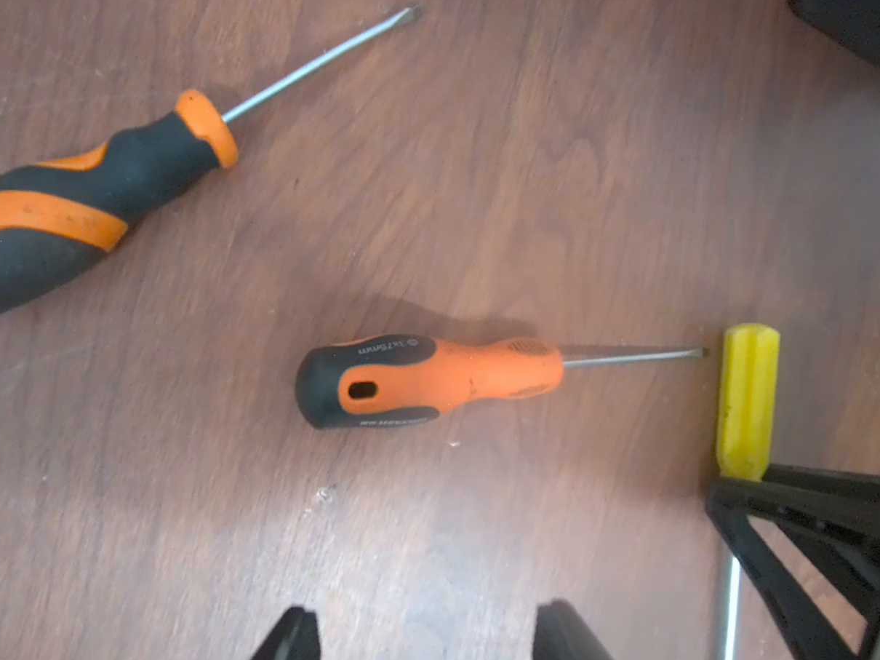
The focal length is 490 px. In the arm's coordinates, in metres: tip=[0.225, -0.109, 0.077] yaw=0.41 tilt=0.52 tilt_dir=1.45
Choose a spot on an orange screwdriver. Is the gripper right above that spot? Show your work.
Orange screwdriver: at (386, 379)
Where the gripper would land: (373, 501)
Gap right in the picture ≈ 0.000 m
Gap up in the picture ≈ 0.039 m
Picture right, in the arm's axes = (cos(yaw), sin(yaw)) = (cos(0.41), sin(0.41)) = (0.917, 0.399)
Picture up, in the arm's axes = (-sin(yaw), cos(yaw)) = (-0.399, 0.917)
Move = gap right × picture right + gap up × picture up = 0.000 × (0.917, 0.399) + 0.039 × (-0.399, 0.917) = (-0.016, 0.036) m
Target = tip + move = (0.225, -0.109) + (-0.016, 0.036) = (0.209, -0.073) m
Distance to move = √((-0.016)² + 0.036²) = 0.039 m
Lined up (within 0.02 m)? 0.039 ≥ 0.02, so no
